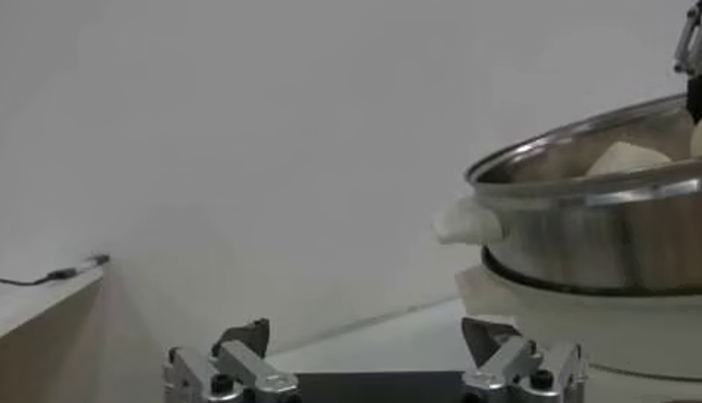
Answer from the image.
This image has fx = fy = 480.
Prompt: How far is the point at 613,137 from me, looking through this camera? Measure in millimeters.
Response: Approx. 485mm.

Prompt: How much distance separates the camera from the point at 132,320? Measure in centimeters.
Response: Approx. 71.7cm.

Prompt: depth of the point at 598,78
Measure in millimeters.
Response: Approx. 678mm.

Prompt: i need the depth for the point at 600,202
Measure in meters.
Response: Approx. 0.265m.

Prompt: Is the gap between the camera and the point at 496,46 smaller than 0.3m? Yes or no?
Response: No.

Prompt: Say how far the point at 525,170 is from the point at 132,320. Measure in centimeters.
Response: Approx. 59.6cm.

